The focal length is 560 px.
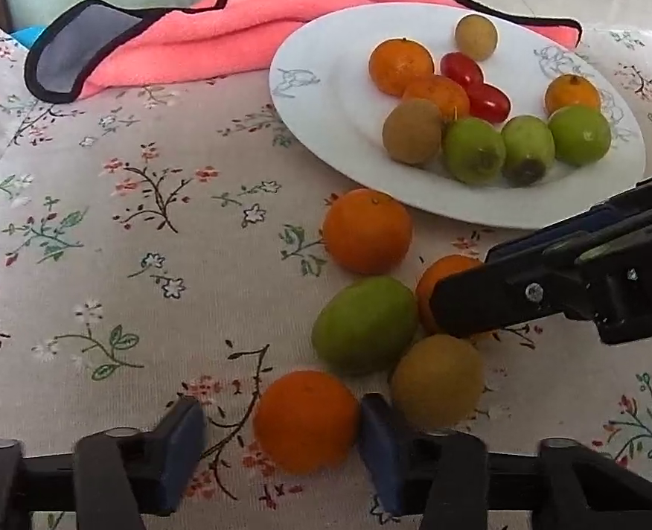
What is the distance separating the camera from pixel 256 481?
15.5cm

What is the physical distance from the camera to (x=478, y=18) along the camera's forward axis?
30.7cm

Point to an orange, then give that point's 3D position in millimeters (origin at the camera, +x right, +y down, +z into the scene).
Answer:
[307,420], at (-5, 42, 147)

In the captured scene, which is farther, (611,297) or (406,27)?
(406,27)

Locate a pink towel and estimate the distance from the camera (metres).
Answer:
(254, 21), 0.305 metres

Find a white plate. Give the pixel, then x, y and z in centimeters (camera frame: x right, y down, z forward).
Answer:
[336,111], at (0.6, -7.5, 26.4)

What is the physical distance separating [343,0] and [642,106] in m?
0.214

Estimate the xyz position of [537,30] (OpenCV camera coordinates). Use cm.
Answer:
(14.7, -16.1, 34.0)

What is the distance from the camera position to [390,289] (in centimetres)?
17.6

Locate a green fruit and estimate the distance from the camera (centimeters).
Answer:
(364, 324), 16.9 centimeters

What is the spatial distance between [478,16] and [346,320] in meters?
0.234

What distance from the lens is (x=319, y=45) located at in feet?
0.986

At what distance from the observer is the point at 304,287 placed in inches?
8.01

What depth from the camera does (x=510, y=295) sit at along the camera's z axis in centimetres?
14.5

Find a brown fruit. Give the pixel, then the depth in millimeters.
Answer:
(437,382), 158 millimeters

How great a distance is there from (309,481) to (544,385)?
3.47 inches

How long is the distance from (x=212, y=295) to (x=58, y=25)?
0.717 ft

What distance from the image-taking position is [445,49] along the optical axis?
32.1 cm

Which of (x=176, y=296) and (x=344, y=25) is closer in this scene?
(x=176, y=296)

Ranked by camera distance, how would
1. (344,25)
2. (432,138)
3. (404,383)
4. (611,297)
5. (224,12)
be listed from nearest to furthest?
(611,297), (404,383), (432,138), (224,12), (344,25)

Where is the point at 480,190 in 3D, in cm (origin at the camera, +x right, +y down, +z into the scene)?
(6.7, -3.2, 23.2)

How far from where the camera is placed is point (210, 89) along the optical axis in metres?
0.298
